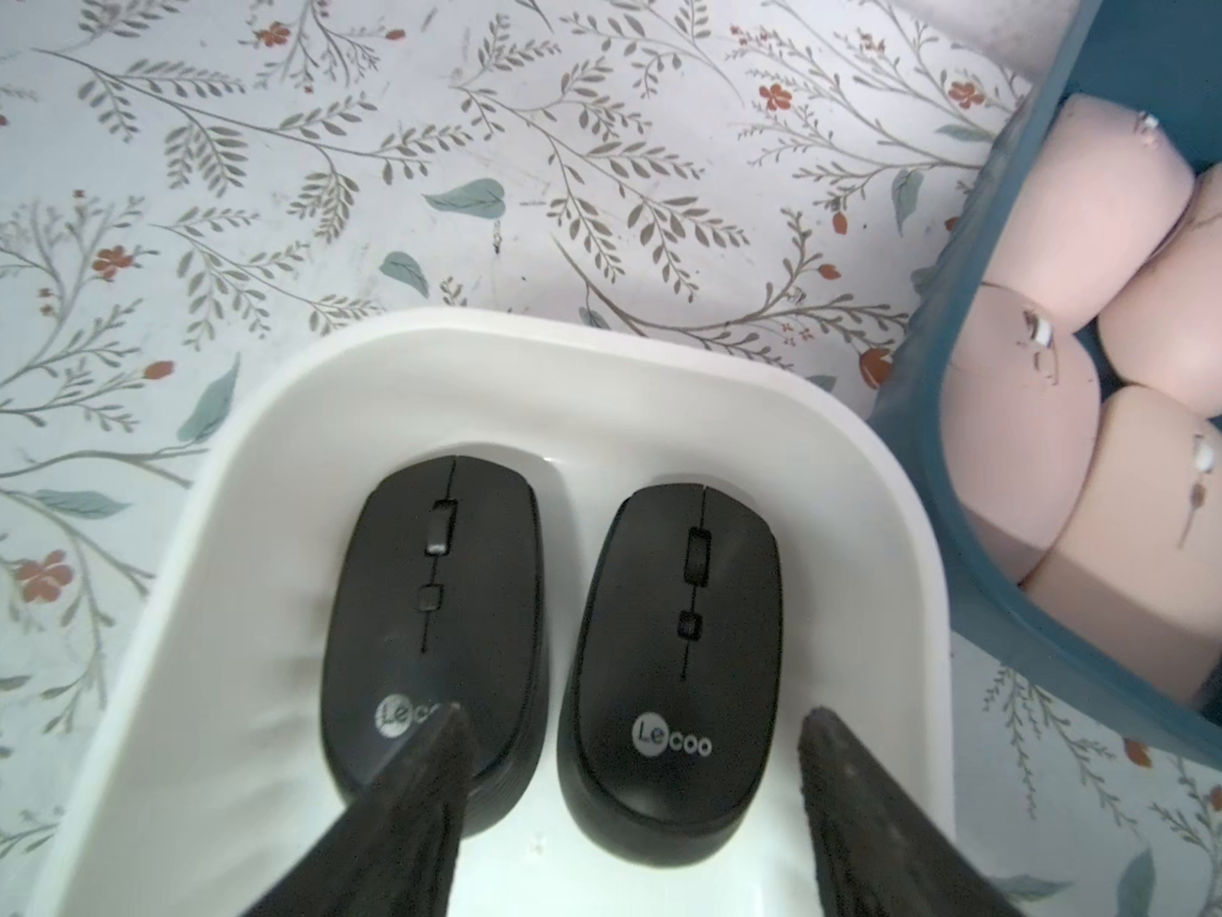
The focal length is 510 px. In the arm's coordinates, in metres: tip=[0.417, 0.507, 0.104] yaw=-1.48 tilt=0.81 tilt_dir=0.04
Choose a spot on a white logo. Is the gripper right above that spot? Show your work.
White logo: at (652, 737)
Spot straight below the gripper: (628, 714)
Error right in the image ≈ 0.008 m
Error up in the image ≈ -0.005 m
Image right, in the arm's axes = (cos(yaw), sin(yaw)) = (cos(-1.48), sin(-1.48)) = (0.091, -0.996)
Image up, in the arm's axes = (-sin(yaw), cos(yaw)) = (0.996, 0.091)
Move = error right × image right + error up × image up = 0.008 × (0.091, -0.996) + (-0.005) × (0.996, 0.091) = (-0.004, -0.008) m
Goal = tip + move = (0.417, 0.507) + (-0.004, -0.008) = (0.413, 0.499) m
Length of the move = √((-0.004)² + (-0.008)²) = 0.009 m
Lined up (within 0.02 m)? 0.009 < 0.02, so yes
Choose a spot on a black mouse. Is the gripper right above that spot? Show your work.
Black mouse: at (677, 660)
Spot straight below the gripper: (628, 714)
Error right in the image ≈ 0.014 m
Error up in the image ≈ 0.013 m
Image right, in the arm's axes = (cos(yaw), sin(yaw)) = (cos(-1.48), sin(-1.48)) = (0.091, -0.996)
Image up, in the arm's axes = (-sin(yaw), cos(yaw)) = (0.996, 0.091)
Move = error right × image right + error up × image up = 0.014 × (0.091, -0.996) + 0.013 × (0.996, 0.091) = (0.014, -0.013) m
Goal = tip + move = (0.417, 0.507) + (0.014, -0.013) = (0.431, 0.494) m
Length of the move = √(0.014² + (-0.013)²) = 0.019 m
Lined up (within 0.02 m)? 0.019 < 0.02, so yes
